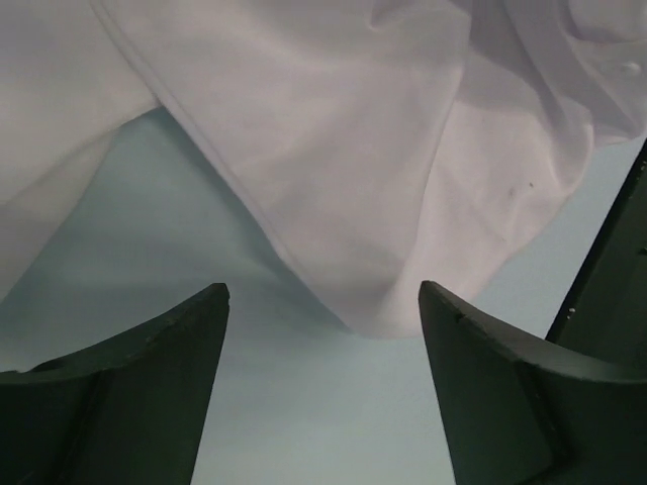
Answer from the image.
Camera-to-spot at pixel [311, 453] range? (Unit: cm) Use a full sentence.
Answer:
From the lens, the spot at pixel [311, 453] is about 20.4 cm away.
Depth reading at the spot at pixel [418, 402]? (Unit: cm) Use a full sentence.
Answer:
Along the camera's viewing axis, the spot at pixel [418, 402] is 21.6 cm out.
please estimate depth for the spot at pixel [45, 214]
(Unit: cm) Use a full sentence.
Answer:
The distance from the camera to the spot at pixel [45, 214] is 13.6 cm.
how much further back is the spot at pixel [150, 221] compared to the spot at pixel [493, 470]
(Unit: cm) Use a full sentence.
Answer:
The spot at pixel [150, 221] sits deeper in the scene than the spot at pixel [493, 470], by 6.6 cm.
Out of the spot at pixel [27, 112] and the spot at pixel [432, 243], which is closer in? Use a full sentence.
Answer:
From the camera's viewpoint, the closer of the spot at pixel [27, 112] and the spot at pixel [432, 243] is the spot at pixel [27, 112].
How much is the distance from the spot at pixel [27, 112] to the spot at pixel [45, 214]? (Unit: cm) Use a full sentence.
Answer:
As the crow flies, the spot at pixel [27, 112] to the spot at pixel [45, 214] is 3.4 cm.
